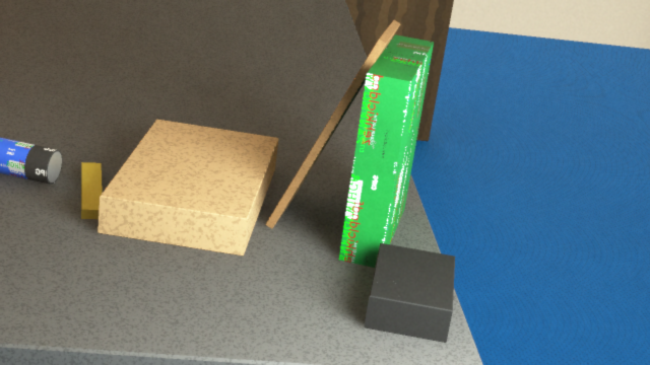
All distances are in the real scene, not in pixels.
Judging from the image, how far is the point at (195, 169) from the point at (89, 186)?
9.8 cm
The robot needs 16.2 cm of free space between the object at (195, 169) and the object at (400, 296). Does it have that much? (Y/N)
N
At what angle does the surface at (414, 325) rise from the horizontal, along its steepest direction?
90°
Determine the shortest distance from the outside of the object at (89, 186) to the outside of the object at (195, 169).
0.4 cm
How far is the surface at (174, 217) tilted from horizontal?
90°
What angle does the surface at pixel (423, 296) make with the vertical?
90°
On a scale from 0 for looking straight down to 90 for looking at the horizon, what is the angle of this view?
67°
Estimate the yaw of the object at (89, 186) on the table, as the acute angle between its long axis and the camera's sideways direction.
78°
